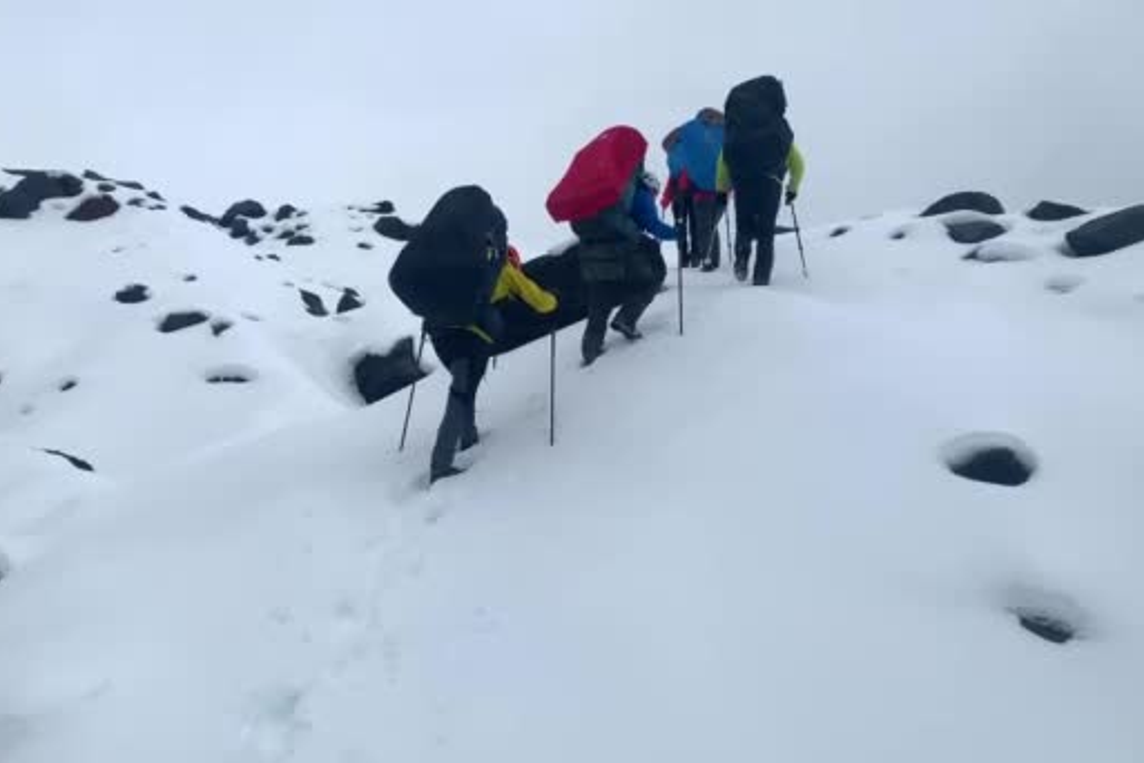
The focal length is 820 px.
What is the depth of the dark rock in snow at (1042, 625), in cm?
452.3
